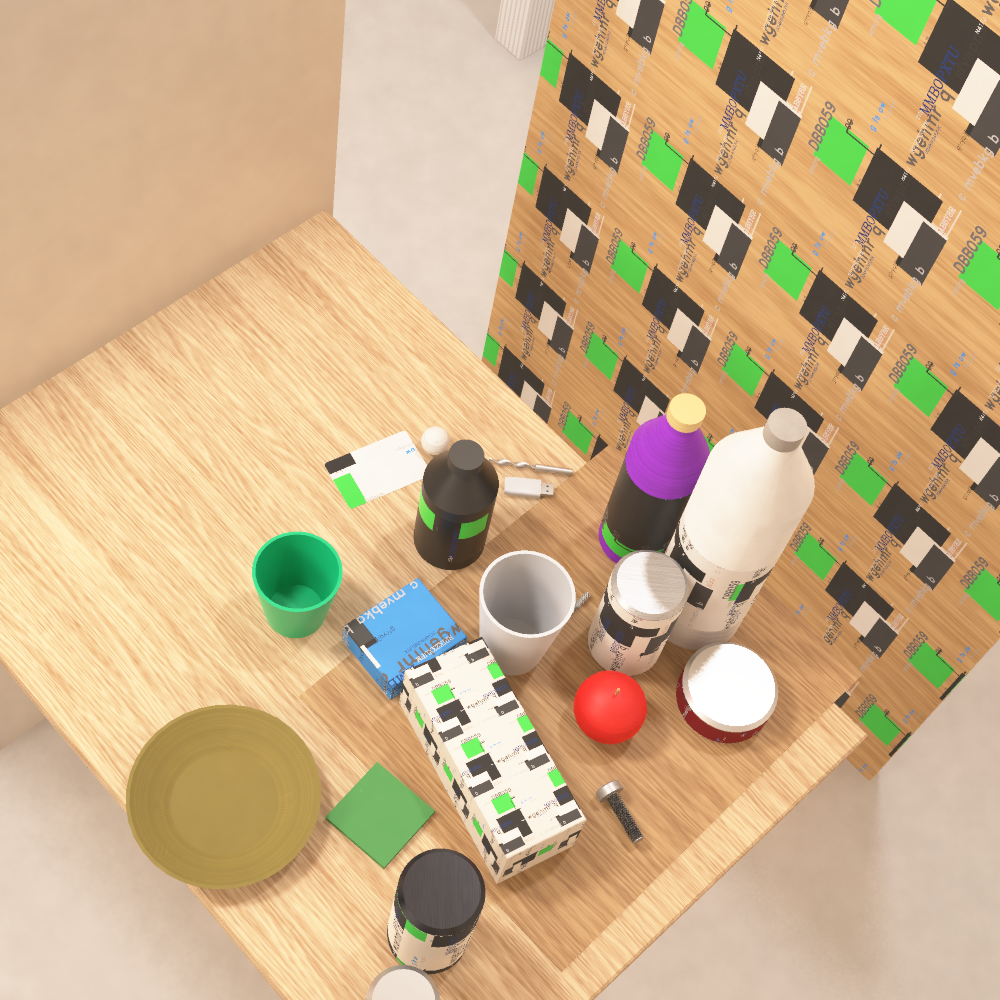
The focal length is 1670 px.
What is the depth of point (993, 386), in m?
1.59
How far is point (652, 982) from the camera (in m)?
2.03
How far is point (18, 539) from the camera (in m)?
1.47
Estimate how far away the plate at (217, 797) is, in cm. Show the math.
Physical size ≈ 15.5 cm
Endpoints: (126, 797), (320, 797)
Apparent size = 320 - 126 = 194 px
Depth = focal length × physical size / apparent size = 1670 × 15.5 / 194 = 133.4 cm
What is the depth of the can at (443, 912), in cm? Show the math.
Physical size ≈ 6.3 cm
Endpoints: (395, 895), (475, 924)
Apparent size = √((475 - 395)² + (924 - 895)²) = 85 px
Depth = focal length × physical size / apparent size = 1670 × 6.3 / 85 = 123.8 cm
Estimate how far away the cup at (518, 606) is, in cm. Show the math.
Physical size ≈ 9.2 cm
Endpoints: (489, 648), (551, 559)
Apparent size = √((551 - 489)² + (648 - 559)²) = 108 px
Depth = focal length × physical size / apparent size = 1670 × 9.2 / 108 = 142.3 cm
